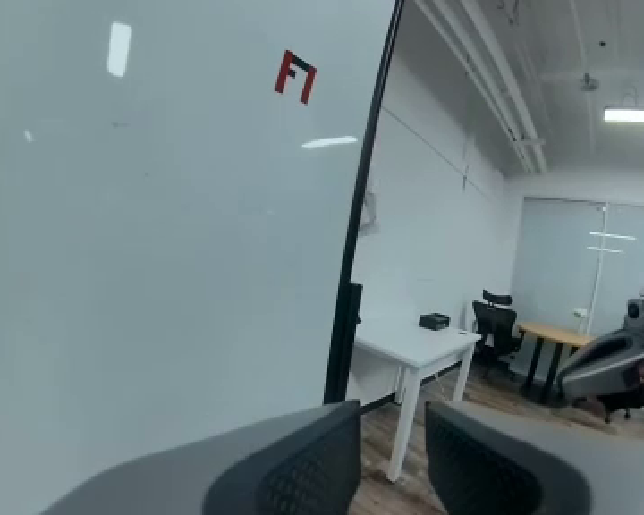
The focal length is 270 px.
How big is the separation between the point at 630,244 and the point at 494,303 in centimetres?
192.3

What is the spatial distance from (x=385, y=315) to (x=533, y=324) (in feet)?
6.680

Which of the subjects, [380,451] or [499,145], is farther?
[499,145]

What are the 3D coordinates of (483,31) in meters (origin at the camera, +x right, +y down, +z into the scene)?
(0.960, -1.517, 1.263)

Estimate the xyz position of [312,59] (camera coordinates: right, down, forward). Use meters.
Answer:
(-0.023, -0.255, 0.313)

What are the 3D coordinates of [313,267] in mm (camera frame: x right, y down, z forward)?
(-11, 13, 367)

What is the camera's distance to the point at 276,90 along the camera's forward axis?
29.4 cm

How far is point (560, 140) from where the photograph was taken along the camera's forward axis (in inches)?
103.89

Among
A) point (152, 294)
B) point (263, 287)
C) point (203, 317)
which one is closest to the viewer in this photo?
point (152, 294)

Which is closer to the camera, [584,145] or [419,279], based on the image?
[419,279]

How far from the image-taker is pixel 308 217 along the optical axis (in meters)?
0.350

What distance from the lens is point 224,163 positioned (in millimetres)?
275

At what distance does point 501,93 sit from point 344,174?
2482mm

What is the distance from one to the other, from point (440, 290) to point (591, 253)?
7.094 ft

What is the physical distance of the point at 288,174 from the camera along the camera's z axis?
0.324 m

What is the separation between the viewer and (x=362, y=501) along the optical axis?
1.058m

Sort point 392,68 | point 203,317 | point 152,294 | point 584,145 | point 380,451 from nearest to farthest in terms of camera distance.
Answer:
point 152,294
point 203,317
point 380,451
point 392,68
point 584,145

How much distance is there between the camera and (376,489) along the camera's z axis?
1139 millimetres

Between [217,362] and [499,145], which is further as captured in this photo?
[499,145]

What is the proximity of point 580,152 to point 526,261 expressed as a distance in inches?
67.46

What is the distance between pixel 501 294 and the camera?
307.4 cm

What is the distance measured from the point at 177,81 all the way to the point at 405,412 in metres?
1.458

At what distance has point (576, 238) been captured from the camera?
7.971 feet
